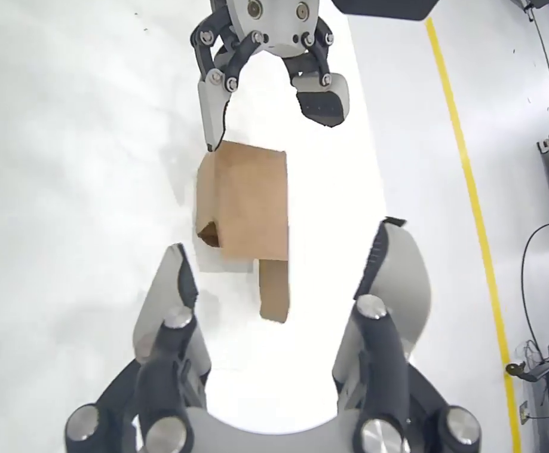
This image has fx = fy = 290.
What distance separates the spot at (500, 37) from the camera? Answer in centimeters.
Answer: Estimated at 245.1 centimeters.
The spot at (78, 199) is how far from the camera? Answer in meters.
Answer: 0.307 meters.
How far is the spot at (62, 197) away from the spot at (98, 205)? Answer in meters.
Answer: approx 0.034 meters
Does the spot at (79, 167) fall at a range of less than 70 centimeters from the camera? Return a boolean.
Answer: True
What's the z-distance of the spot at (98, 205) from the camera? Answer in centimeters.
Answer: The spot at (98, 205) sits about 31.3 centimeters away.
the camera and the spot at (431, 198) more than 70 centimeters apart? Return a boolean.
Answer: True
